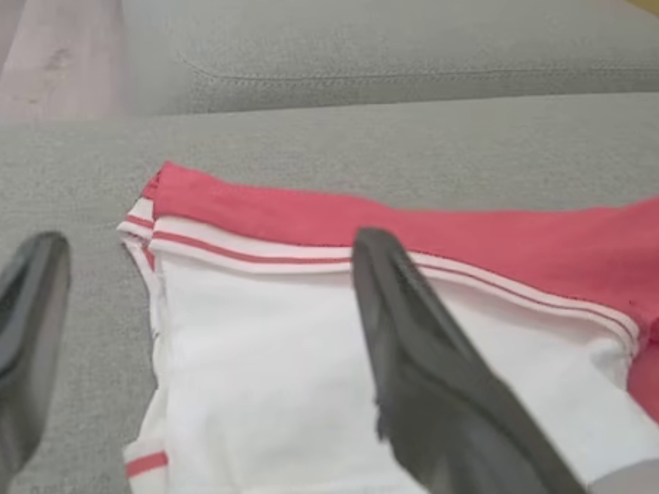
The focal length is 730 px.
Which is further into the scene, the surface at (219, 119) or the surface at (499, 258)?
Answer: the surface at (219, 119)
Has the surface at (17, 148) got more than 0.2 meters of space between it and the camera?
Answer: yes
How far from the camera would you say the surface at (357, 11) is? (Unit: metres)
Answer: roughly 0.686 meters
